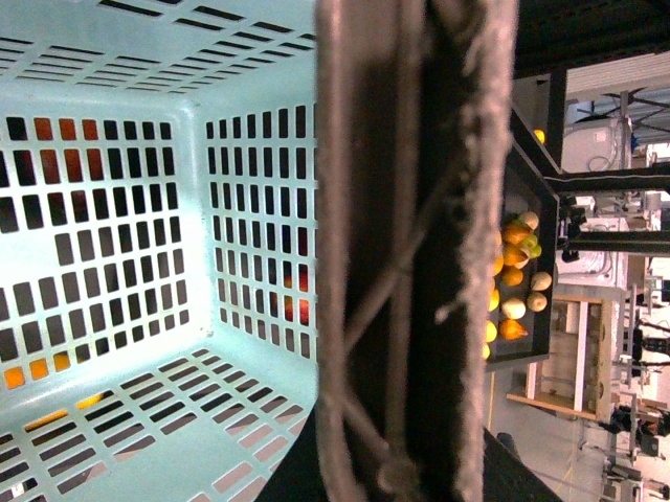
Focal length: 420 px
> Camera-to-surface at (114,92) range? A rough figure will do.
22 cm.
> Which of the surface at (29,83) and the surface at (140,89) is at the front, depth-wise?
The surface at (29,83).
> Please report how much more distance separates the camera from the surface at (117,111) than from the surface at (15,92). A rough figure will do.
4 cm.
